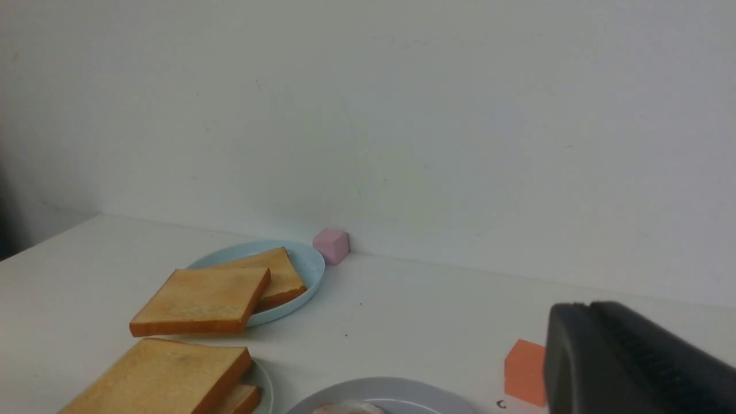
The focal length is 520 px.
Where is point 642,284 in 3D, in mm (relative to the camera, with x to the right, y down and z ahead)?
(283, 73, 564)

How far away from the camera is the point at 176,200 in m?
0.819

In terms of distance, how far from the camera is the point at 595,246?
567mm

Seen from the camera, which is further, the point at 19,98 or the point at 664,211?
the point at 19,98

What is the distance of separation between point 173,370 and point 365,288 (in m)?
0.242

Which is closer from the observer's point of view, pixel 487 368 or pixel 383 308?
pixel 487 368

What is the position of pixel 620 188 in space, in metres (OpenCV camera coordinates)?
(0.244, -0.028, 0.528)

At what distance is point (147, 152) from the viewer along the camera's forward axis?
795 mm

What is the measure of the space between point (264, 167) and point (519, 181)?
342 mm

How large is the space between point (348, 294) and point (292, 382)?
5.90 inches

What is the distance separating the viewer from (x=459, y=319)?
0.554 m

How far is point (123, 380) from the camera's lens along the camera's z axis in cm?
44.8

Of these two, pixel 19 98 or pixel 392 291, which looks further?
pixel 19 98

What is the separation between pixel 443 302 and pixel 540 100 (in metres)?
0.239

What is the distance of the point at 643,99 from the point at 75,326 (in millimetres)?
653

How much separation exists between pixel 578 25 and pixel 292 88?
0.329 metres

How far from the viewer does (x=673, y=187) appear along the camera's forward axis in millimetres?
507

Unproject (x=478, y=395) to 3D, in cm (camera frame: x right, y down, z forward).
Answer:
(8.5, 15.4, 45.1)

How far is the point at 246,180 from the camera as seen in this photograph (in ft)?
2.418

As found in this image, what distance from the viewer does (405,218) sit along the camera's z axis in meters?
0.654

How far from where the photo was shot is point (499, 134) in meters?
0.555

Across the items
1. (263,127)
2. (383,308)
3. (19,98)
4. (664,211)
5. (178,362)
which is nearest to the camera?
(178,362)

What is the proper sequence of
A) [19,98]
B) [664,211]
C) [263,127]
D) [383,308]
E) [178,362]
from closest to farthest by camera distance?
[178,362]
[664,211]
[383,308]
[263,127]
[19,98]
